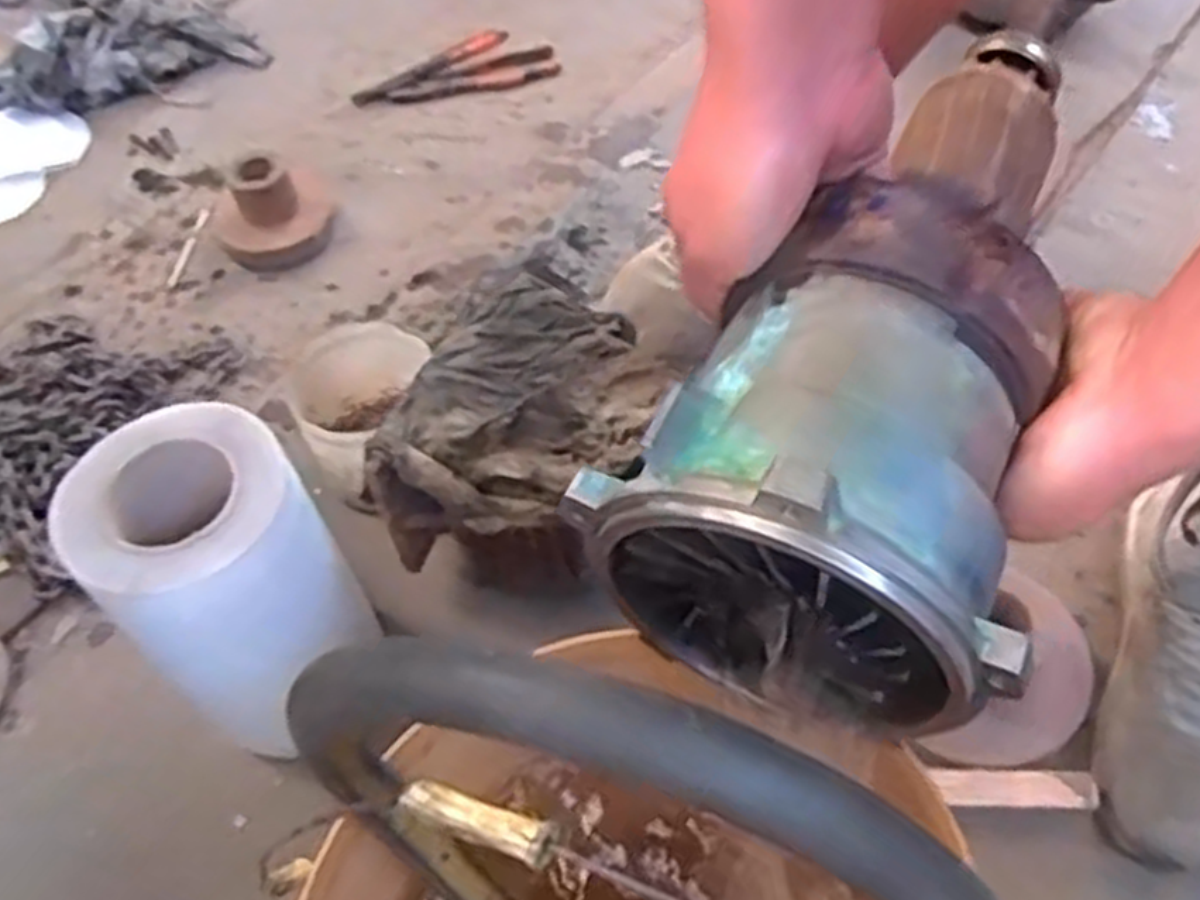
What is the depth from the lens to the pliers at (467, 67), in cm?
133.5
